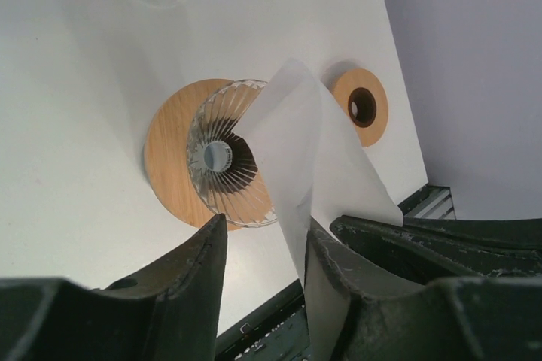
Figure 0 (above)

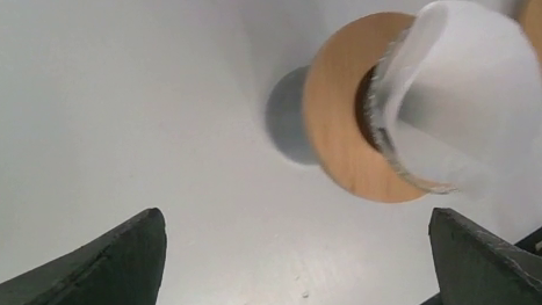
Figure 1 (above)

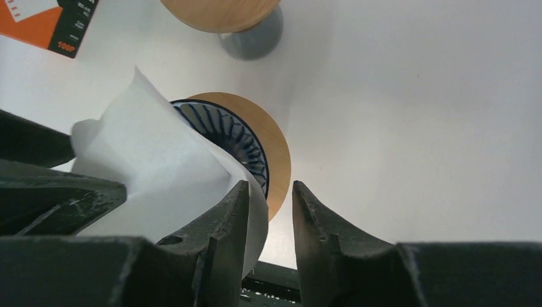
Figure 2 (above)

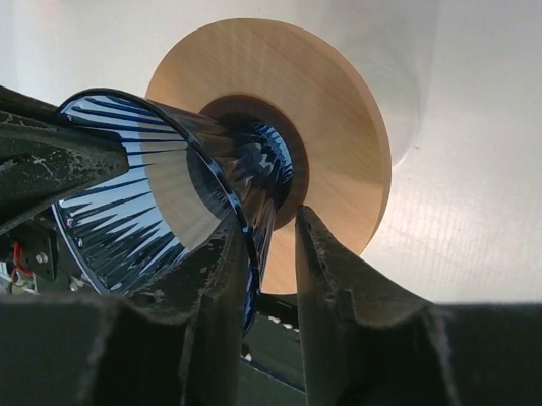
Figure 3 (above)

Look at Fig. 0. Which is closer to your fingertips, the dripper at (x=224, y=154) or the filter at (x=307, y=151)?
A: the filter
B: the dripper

A

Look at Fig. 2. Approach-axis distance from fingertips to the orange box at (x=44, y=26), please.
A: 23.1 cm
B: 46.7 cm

A

